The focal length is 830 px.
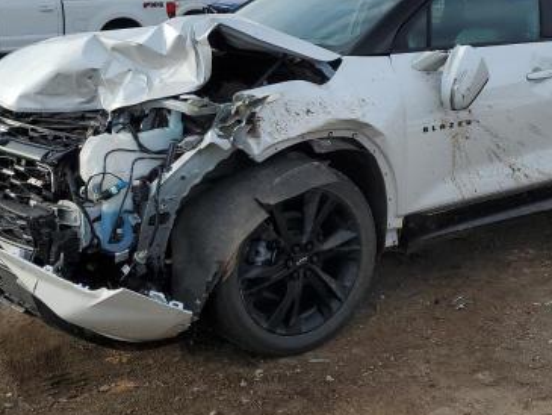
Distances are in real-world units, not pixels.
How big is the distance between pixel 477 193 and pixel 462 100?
1.88 ft

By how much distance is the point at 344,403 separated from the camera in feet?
11.1

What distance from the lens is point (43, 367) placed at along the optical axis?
380cm

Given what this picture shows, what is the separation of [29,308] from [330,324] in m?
1.29

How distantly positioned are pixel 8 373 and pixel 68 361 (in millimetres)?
255

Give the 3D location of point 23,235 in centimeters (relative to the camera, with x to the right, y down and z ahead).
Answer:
(-103, 11, 350)

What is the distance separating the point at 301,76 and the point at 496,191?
1.29 meters

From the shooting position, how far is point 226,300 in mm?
3416

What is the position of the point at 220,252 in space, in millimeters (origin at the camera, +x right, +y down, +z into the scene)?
(-218, 174, 3300)

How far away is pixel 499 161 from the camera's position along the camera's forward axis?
4.23 meters

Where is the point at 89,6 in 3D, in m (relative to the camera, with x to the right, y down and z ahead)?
(-3.16, -3.42, 14.27)

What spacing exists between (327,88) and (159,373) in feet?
4.71

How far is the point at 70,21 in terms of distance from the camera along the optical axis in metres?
14.2

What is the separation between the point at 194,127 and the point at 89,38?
75 cm

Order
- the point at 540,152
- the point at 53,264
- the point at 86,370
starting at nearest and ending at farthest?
the point at 53,264 → the point at 86,370 → the point at 540,152

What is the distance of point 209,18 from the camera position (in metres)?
3.52

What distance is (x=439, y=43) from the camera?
13.4 ft

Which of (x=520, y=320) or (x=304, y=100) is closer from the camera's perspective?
(x=304, y=100)

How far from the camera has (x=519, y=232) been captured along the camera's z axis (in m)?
5.54

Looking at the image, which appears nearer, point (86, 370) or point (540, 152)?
point (86, 370)

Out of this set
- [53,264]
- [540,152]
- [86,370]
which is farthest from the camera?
[540,152]

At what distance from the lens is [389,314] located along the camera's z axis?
13.9 ft

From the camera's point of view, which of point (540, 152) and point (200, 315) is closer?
point (200, 315)
